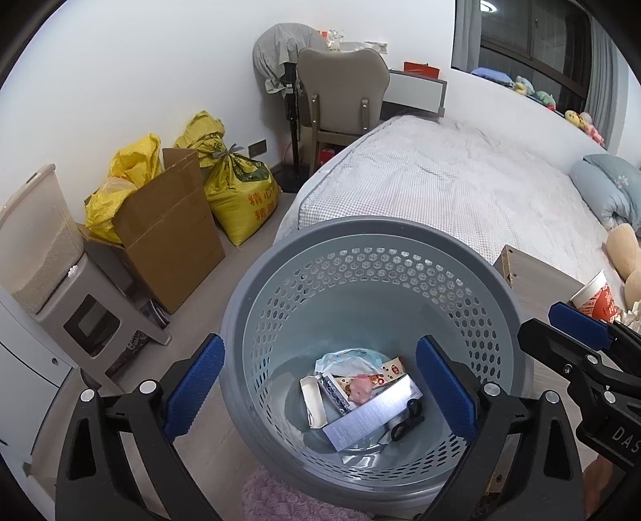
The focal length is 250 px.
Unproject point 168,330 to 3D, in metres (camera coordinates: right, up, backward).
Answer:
(-0.636, -0.258, -0.859)

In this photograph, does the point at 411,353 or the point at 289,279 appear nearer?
the point at 289,279

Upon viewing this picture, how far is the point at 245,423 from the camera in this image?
0.402 ft

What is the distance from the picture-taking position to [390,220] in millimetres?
256

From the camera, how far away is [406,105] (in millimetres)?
1088

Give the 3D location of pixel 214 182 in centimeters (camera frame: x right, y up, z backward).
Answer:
(-53.6, 43.3, -111.1)

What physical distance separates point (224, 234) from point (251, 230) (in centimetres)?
16.2

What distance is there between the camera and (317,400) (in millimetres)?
340

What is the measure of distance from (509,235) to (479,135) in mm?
1086

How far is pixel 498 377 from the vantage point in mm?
165

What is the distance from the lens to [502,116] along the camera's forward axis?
3.512 ft

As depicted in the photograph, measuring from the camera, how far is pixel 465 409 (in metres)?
0.061

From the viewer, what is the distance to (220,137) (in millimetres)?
987

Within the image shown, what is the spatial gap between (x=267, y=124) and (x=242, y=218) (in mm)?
726

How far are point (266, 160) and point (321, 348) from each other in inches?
58.74

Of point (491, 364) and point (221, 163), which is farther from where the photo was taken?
point (221, 163)
